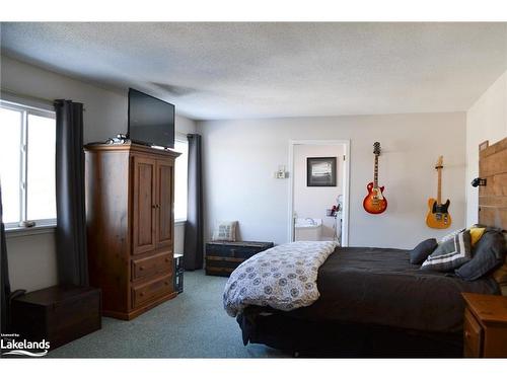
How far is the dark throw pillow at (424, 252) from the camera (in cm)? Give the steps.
Edge pixels: (434, 238), (411, 264)
Actual size ≈ 29.0 cm
Apparent size = √((434 − 411)² + (264 − 238)²) = 35 px
Focal length ≈ 360 px
Distance = focal length × actual size ÷ apparent size = 360 × 29.0 ÷ 35 = 298.3 cm
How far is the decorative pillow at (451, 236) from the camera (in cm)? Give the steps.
Edge pixels: (438, 242), (464, 228)
Actual size ≈ 23.2 cm
Apparent size = √((464 − 438)² + (242 − 228)²) = 30 px
Distance = focal length × actual size ÷ apparent size = 360 × 23.2 ÷ 30 = 278.4 cm
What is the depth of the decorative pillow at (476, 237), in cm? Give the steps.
Edge pixels: (474, 226), (474, 245)
Actual size ≈ 14.5 cm
Apparent size = 245 − 226 = 19 px
Distance = focal length × actual size ÷ apparent size = 360 × 14.5 ÷ 19 = 274.7 cm
